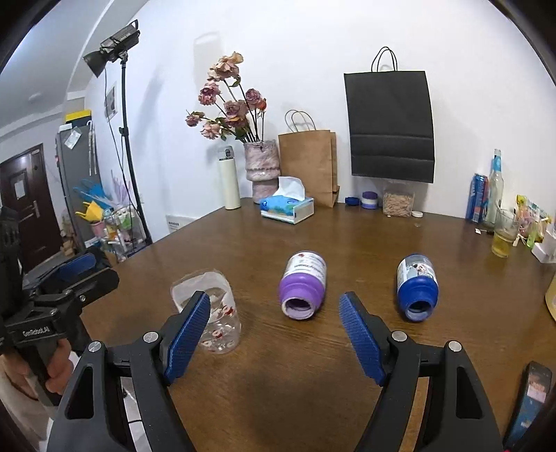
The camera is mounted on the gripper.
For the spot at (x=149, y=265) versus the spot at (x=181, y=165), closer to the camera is the spot at (x=149, y=265).
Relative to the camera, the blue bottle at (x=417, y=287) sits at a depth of 22.7 cm.
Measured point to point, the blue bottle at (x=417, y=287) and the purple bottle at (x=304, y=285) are 15.2 cm apart.
